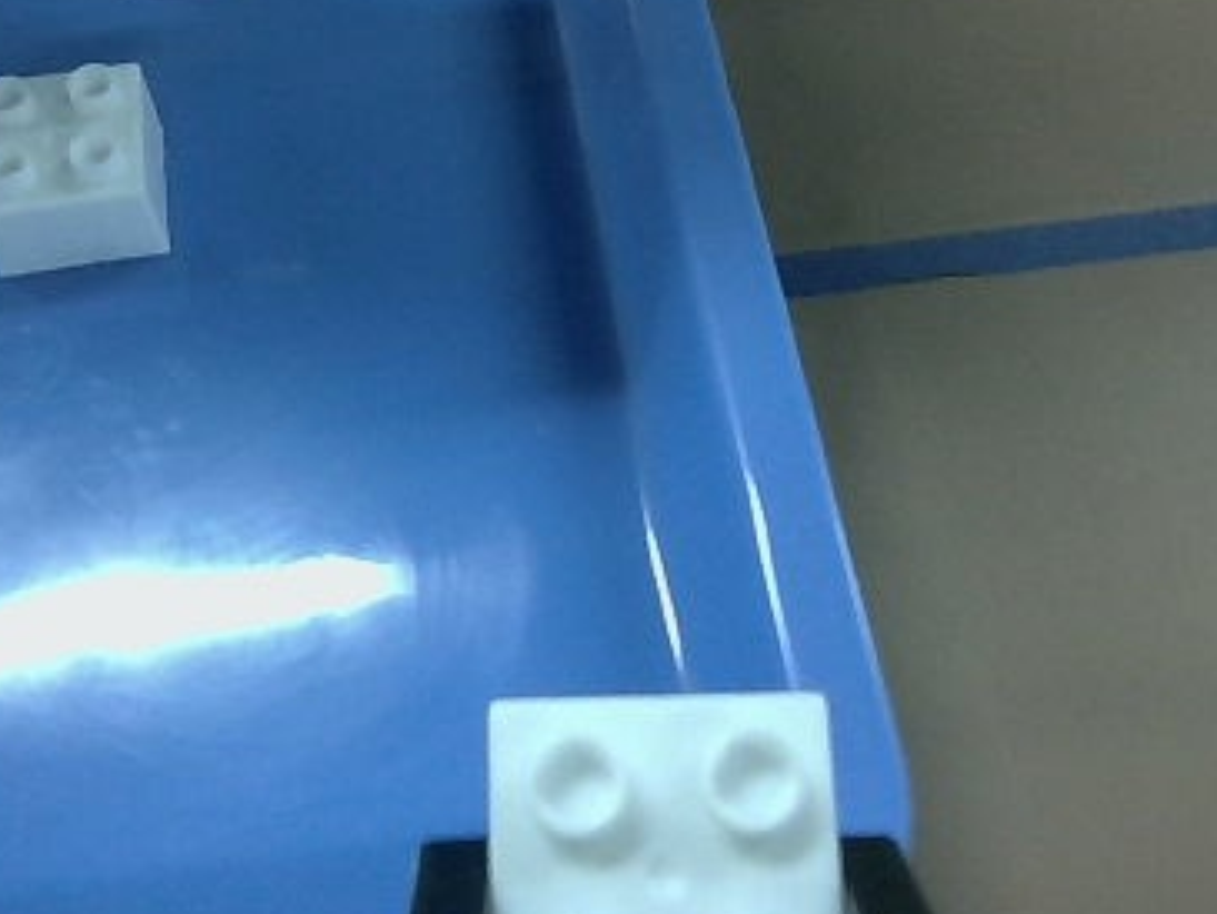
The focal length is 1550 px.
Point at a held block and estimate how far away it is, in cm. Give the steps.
Position in the image: (665, 882)
Opposite edges: (491, 886), (837, 876)
Size in pixels = √((837 - 491)² + (886 - 876)²) = 346 px
Physical size ≈ 3.1 cm
Distance = focal length × physical size / size in pixels = 1550 × 3.1 / 346 = 13.9 cm
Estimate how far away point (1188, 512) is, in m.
0.264
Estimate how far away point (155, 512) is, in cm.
26.8
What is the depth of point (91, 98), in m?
0.284
